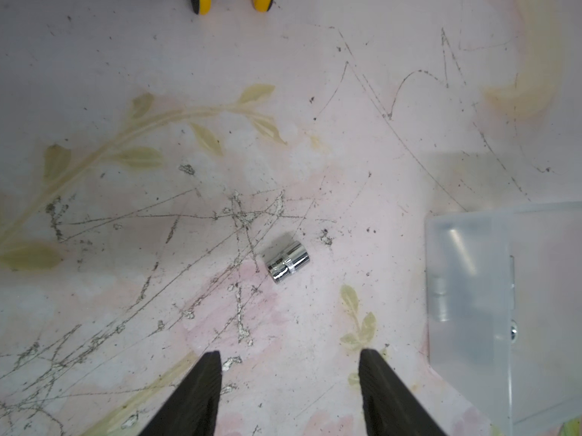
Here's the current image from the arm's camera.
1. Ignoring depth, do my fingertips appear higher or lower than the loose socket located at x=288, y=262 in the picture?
lower
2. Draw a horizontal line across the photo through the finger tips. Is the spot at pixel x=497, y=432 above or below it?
below
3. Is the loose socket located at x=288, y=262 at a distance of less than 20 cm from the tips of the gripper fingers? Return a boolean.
true
